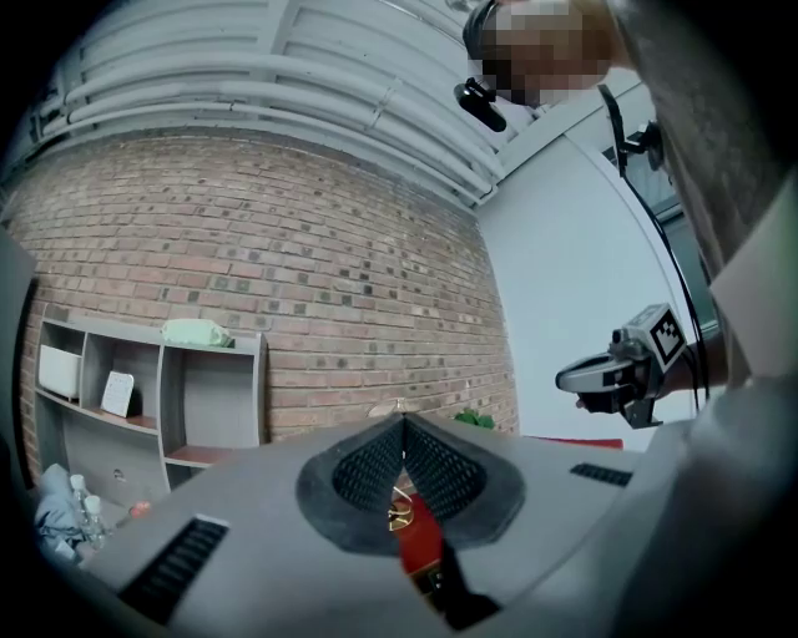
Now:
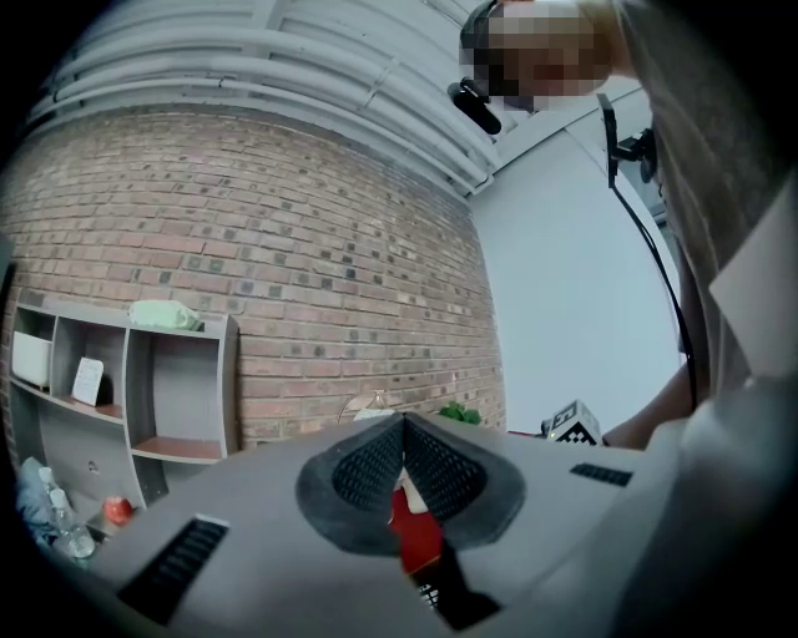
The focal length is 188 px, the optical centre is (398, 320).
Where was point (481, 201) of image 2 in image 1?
[487, 211]
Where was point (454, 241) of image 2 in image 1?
[463, 252]
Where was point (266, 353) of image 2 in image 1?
[293, 366]
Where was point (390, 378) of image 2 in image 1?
[408, 386]
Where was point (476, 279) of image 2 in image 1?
[486, 288]
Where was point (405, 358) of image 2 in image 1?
[421, 367]
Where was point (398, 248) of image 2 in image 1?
[410, 263]
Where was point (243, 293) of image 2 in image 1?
[270, 311]
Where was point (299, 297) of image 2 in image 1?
[322, 313]
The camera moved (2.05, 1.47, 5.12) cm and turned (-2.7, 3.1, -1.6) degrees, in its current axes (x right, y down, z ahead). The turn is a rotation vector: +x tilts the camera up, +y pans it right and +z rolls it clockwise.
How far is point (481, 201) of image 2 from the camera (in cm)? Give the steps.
In image 1: (487, 211)
Lens distortion: too large to triangulate
Depth by eye ≈ 145.4 cm
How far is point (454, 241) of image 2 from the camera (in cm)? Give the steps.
In image 1: (463, 252)
Lens distortion: small
With the camera's turn undone = (463, 252) rotated by (2.7, -3.1, 1.6) degrees = (455, 245)
Disparity in y = 245 - 241 = 4 px, too small to triangulate
Depth by eye ≈ 119.7 cm
